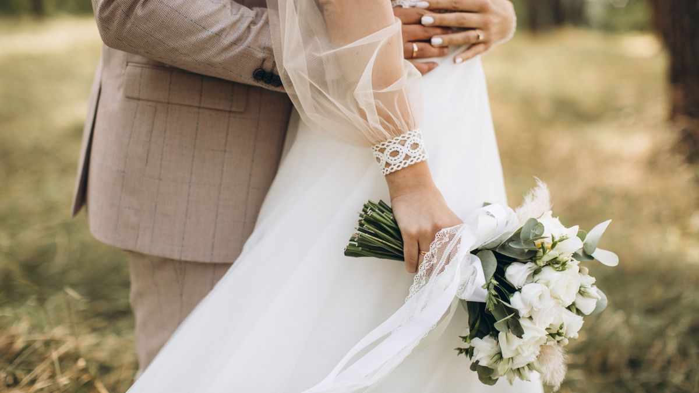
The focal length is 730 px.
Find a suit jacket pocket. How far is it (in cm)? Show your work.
Position in the image: (184, 88)
Opposite edges: (126, 78), (247, 99)
Apparent span = sqrt((247 - 126)**2 + (99 - 78)**2) = 123 px
Actual span ~ 17.6 cm
Distance = focal length * actual span / apparent span = 730 * 17.6 / 123 = 104.5 cm
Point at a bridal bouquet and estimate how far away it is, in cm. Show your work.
Position in the image: (514, 288)
Opposite edges: (357, 228), (598, 312)
Apparent span = sqrt((598 - 357)**2 + (312 - 228)**2) = 255 px
Actual span ~ 31.4 cm
Distance = focal length * actual span / apparent span = 730 * 31.4 / 255 = 89.9 cm
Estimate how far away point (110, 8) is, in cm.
90.2
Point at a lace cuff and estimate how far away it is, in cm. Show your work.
Position in the image: (399, 151)
Opposite edges: (376, 161), (422, 143)
Apparent span = sqrt((422 - 376)**2 + (161 - 143)**2) = 49 px
Actual span ~ 6.2 cm
Distance = focal length * actual span / apparent span = 730 * 6.2 / 49 = 92.4 cm
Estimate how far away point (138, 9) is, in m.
0.899
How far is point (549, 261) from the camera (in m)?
0.895
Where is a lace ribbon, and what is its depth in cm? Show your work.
Position in the image: (424, 301)
Opposite edges: (340, 391), (508, 208)
Apparent span = sqrt((508 - 340)**2 + (391 - 208)**2) = 248 px
Actual span ~ 29.8 cm
Distance = focal length * actual span / apparent span = 730 * 29.8 / 248 = 87.7 cm
